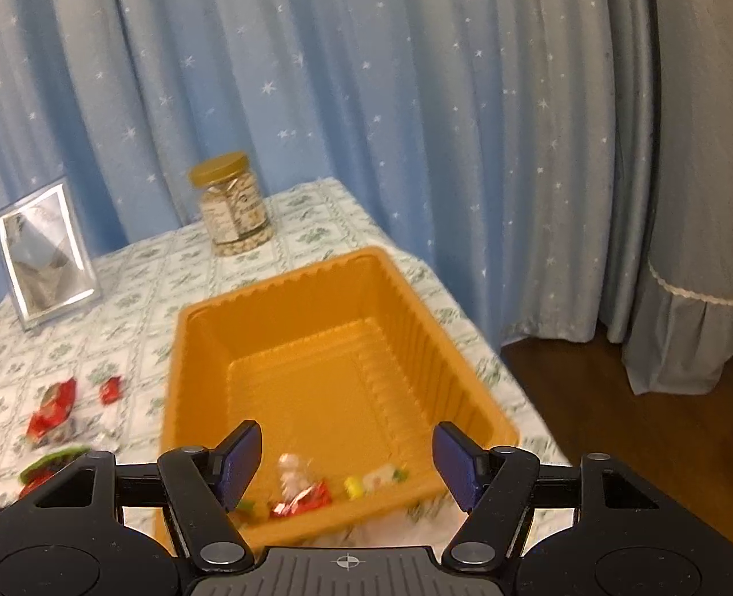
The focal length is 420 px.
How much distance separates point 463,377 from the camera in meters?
0.259

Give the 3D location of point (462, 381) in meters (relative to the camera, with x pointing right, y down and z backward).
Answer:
(0.059, 0.050, -0.256)

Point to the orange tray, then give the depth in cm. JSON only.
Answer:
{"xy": [469, 389], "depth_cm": 24.9}

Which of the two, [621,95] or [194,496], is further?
[621,95]

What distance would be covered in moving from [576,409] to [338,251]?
988 millimetres

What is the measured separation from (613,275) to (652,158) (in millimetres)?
411

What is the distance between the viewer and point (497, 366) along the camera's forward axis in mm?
347

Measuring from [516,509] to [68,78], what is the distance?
101.8 cm

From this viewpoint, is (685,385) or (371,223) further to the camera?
(685,385)

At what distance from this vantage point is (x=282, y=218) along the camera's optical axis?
0.703 meters

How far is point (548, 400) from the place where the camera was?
3.973 feet

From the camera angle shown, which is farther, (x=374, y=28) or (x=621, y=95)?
(x=621, y=95)

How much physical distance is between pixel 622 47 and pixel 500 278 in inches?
30.04

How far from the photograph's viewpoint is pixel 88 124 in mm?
653

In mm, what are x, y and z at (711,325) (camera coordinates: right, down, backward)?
(984, 55, -926)

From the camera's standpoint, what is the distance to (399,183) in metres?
0.996

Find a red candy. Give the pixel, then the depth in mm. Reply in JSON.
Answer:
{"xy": [300, 501], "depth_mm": 252}

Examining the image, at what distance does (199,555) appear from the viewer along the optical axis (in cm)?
5.2

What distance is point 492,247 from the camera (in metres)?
1.065
